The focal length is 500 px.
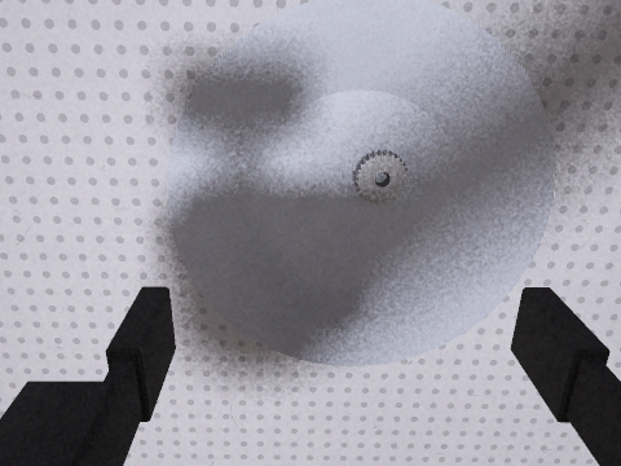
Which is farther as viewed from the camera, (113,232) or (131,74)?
(113,232)

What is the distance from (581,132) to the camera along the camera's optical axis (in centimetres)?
22.2

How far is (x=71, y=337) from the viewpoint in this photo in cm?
25.0

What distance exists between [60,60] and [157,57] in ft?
0.132

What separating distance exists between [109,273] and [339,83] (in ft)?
0.457

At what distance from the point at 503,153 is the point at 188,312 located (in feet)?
0.535

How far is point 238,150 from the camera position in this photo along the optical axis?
210 millimetres

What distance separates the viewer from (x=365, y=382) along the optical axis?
0.265m

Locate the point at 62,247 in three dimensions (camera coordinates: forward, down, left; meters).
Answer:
(0.233, 0.007, 0.117)

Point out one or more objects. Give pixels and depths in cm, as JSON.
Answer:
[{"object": "plate", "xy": [304, 206], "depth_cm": 22.5}, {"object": "gear", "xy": [386, 187], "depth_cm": 21.5}]

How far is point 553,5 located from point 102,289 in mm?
233

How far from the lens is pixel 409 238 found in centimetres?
23.3

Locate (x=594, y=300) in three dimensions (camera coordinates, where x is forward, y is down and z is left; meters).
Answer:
(0.252, 0.034, -0.140)

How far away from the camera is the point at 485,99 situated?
0.668 feet

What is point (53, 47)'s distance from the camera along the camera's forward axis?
0.660 feet

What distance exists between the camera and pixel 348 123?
213mm
